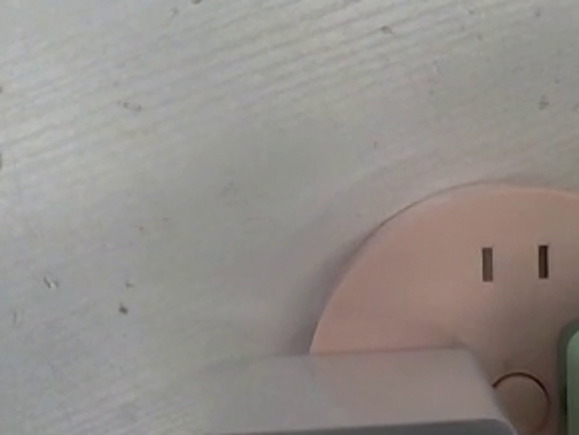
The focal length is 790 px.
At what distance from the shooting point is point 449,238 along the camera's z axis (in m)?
0.174

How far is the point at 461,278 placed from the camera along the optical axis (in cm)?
17.4

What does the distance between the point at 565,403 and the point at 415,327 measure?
0.125ft

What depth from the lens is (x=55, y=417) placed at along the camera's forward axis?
205 millimetres

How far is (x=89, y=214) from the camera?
0.200 meters

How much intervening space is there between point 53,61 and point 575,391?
0.139m

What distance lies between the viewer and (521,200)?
172 millimetres

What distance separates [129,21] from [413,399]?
0.114 m

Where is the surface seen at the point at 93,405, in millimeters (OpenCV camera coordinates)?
(-50, 48, 205)

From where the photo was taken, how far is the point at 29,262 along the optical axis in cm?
20.1

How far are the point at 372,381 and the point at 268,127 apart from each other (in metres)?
0.075

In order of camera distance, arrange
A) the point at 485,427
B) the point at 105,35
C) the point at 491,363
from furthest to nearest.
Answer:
the point at 105,35, the point at 491,363, the point at 485,427

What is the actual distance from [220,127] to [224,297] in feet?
0.137

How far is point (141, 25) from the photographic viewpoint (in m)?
0.195

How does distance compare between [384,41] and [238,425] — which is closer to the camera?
[238,425]

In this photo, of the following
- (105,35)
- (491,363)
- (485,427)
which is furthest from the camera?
(105,35)

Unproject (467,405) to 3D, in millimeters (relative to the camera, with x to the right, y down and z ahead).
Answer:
(30, 31, 126)

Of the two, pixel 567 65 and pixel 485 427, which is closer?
pixel 485 427

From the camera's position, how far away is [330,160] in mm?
199

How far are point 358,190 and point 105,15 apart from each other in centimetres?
7.1

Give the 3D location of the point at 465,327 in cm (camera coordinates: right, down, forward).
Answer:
(4.0, 2.5, 17.4)

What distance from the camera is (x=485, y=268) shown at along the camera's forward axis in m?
0.173

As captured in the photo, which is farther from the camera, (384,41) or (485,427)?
(384,41)
